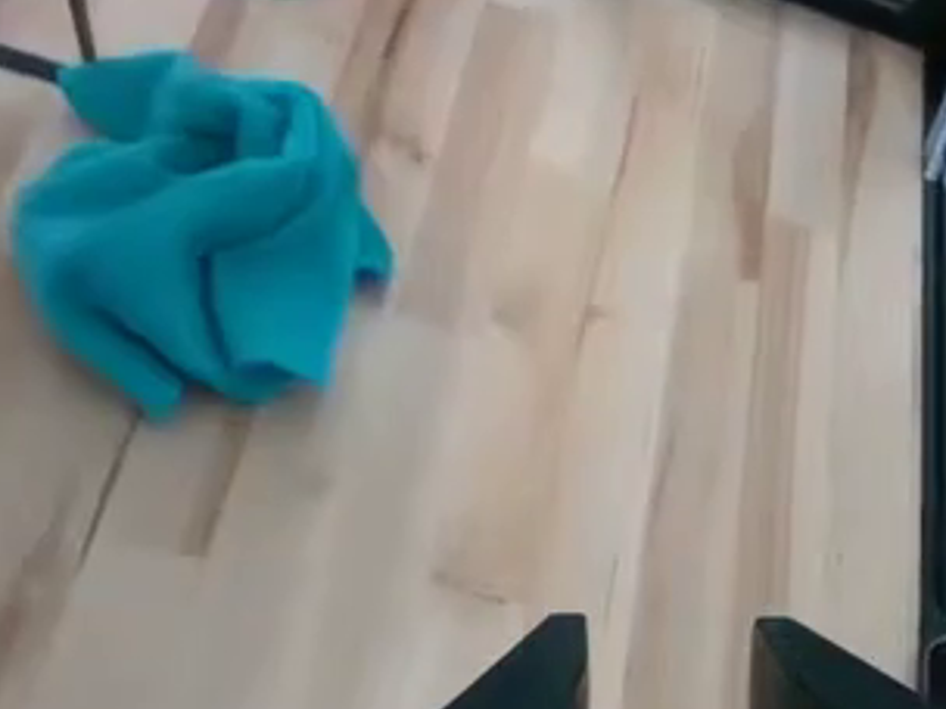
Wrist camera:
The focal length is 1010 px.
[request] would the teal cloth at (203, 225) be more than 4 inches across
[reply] Yes.
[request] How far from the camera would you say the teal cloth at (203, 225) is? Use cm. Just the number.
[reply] 39.9
